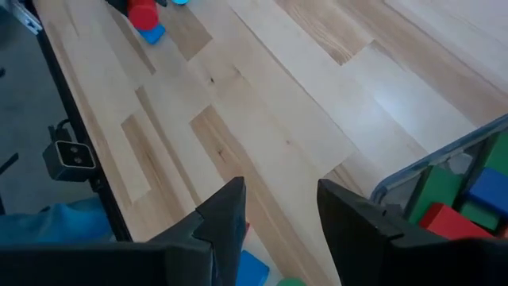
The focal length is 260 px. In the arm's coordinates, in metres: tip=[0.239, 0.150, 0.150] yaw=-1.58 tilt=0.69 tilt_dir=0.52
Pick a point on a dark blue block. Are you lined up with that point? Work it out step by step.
Dark blue block: at (487, 191)
Spot straight below the gripper: (329, 197)
Gap right in the picture ≈ 0.115 m
Gap up in the picture ≈ 0.002 m
Picture right, in the arm's axes = (cos(yaw), sin(yaw)) = (cos(-1.58), sin(-1.58)) = (-0.009, -1.000)
Picture up, in the arm's axes = (-sin(yaw), cos(yaw)) = (1.000, -0.009)
Move = gap right × picture right + gap up × picture up = 0.115 × (-0.009, -1.000) + 0.002 × (1.000, -0.009) = (0.001, -0.115) m
Target = tip + move = (0.239, 0.150) + (0.001, -0.115) = (0.240, 0.035) m
Distance to move = √(0.001² + (-0.115)²) = 0.115 m
Lined up (within 0.02 m)? 0.115 ≥ 0.02, so no
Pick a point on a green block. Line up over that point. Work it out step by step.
Green block: at (438, 187)
Spot straight below the gripper: (329, 197)
Gap right in the picture ≈ 0.087 m
Gap up in the picture ≈ 0.007 m
Picture right, in the arm's axes = (cos(yaw), sin(yaw)) = (cos(-1.58), sin(-1.58)) = (-0.009, -1.000)
Picture up, in the arm's axes = (-sin(yaw), cos(yaw)) = (1.000, -0.009)
Move = gap right × picture right + gap up × picture up = 0.087 × (-0.009, -1.000) + 0.007 × (1.000, -0.009) = (0.006, -0.087) m
Target = tip + move = (0.239, 0.150) + (0.006, -0.087) = (0.245, 0.063) m
Distance to move = √(0.006² + (-0.087)²) = 0.087 m
Already lined up (within 0.02 m)? 0.087 ≥ 0.02, so no
